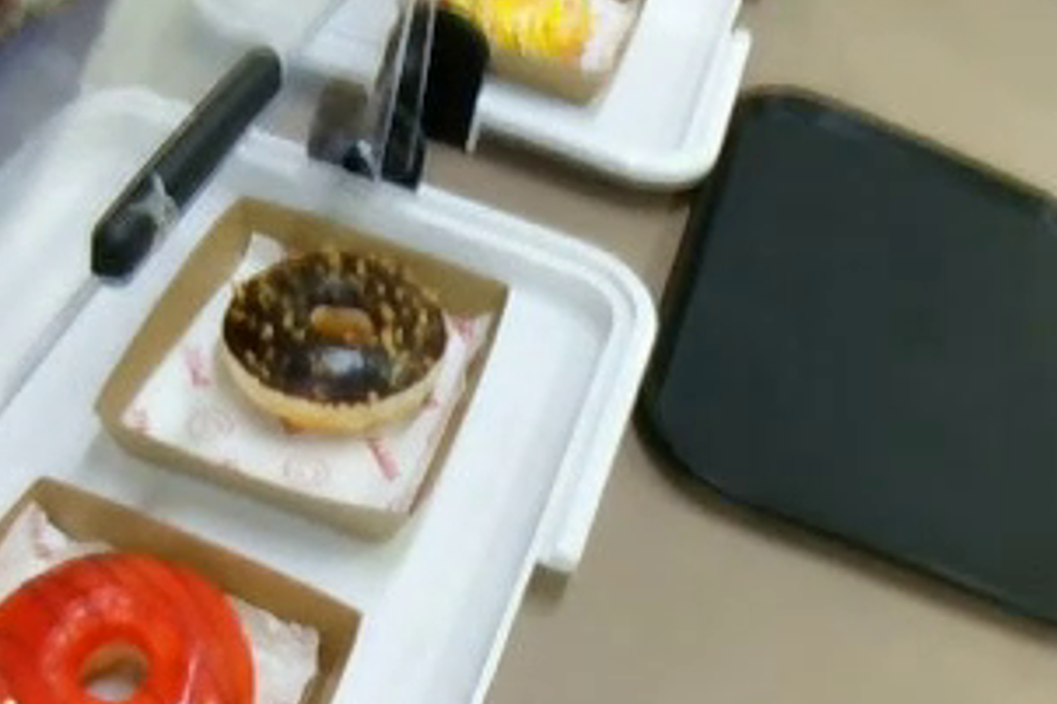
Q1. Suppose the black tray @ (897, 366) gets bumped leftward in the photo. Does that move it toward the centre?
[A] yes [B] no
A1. [A] yes

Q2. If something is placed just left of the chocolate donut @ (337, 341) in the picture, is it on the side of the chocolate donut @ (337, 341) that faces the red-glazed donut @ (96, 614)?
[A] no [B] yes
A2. [B] yes

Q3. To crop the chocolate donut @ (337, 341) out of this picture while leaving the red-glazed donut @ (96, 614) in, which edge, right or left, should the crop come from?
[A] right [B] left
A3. [A] right

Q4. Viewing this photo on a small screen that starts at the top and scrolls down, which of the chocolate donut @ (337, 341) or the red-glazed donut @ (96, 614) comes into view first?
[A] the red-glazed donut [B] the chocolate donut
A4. [B] the chocolate donut

